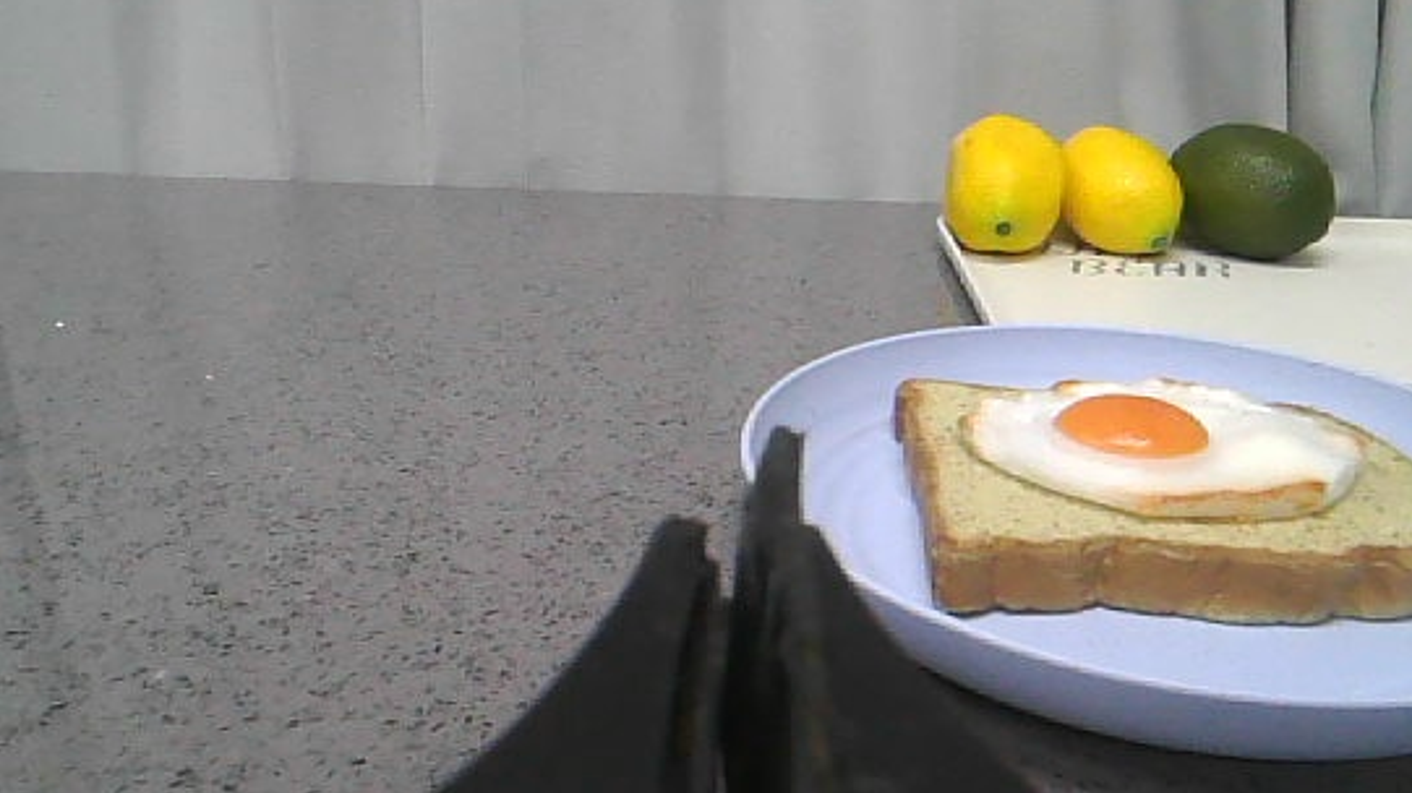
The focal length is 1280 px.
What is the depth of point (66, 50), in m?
0.773
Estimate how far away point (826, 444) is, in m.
0.395
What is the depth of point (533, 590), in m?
0.333
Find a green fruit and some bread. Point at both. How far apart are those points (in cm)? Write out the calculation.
Green fruit: at (1256, 186), depth ≈ 63.8 cm
Bread: at (1013, 543), depth ≈ 31.3 cm
Gap across the image ≈ 22.3 cm
Depth gap = 63.8 - 31.3 = 32.5 cm
Distance = √(gap across the image² + depth gap²) = √(22.3² + 32.5²) = 39.4 cm
